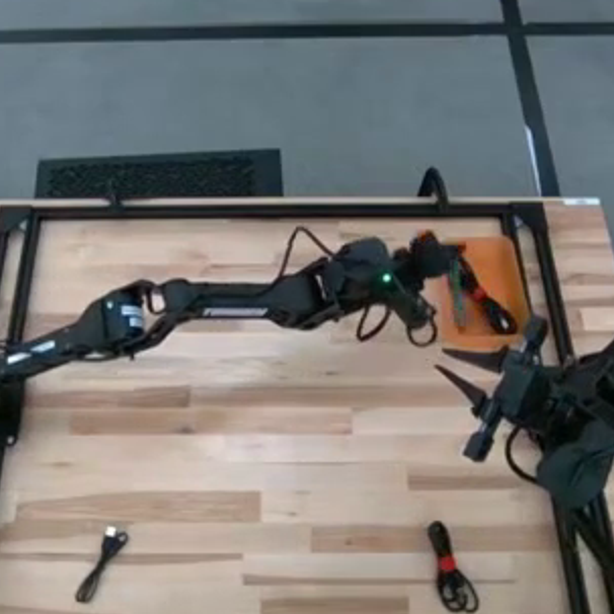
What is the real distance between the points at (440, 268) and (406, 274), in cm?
7.0
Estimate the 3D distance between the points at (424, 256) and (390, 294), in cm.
8.0
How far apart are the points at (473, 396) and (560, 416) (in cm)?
9.2
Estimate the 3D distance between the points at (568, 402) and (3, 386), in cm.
73.2
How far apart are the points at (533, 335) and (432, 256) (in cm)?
19.0
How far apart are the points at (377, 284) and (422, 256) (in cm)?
7.7
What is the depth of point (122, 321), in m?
0.837
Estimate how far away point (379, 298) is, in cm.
92.4
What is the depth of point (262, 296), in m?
0.878
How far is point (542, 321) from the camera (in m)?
0.718
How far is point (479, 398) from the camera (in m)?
0.726
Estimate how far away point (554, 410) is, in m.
0.696
